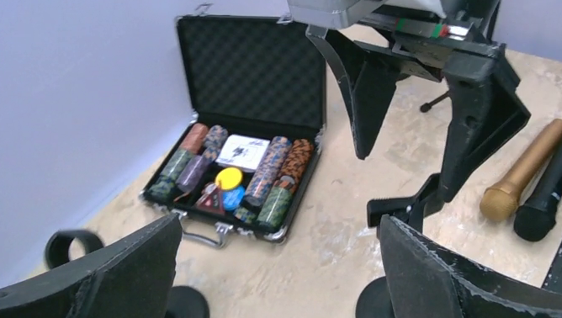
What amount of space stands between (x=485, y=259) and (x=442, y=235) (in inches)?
2.58

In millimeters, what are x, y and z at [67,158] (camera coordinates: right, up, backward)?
(-392, 1, -682)

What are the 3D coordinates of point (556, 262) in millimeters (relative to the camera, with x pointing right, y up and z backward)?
(380, -143, -474)

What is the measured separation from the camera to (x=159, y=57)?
735mm

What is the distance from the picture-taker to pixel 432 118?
0.687 metres

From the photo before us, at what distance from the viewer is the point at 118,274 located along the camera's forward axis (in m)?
0.095

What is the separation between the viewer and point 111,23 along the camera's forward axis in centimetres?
64.8

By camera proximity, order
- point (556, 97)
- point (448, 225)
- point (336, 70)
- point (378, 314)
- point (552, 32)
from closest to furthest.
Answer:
1. point (336, 70)
2. point (378, 314)
3. point (448, 225)
4. point (556, 97)
5. point (552, 32)

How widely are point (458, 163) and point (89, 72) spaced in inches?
25.17

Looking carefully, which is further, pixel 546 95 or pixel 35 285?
pixel 546 95

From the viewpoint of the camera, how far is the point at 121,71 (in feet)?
2.270

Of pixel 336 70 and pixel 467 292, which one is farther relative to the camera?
pixel 336 70

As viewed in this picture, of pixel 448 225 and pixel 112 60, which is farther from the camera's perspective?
pixel 112 60

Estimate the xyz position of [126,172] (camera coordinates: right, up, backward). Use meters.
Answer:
(-0.325, -0.028, -0.779)

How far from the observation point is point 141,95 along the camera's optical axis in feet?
2.422

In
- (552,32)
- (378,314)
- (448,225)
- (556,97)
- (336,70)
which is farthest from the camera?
(552,32)

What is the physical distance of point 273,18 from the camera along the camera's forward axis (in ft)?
2.004

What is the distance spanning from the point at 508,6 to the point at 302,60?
467 mm

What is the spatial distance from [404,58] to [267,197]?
42.1 cm

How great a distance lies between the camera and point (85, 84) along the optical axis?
654 millimetres

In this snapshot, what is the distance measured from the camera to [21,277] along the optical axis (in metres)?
0.701

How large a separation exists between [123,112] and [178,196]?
0.674 feet

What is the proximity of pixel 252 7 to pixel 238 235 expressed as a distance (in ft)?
1.772
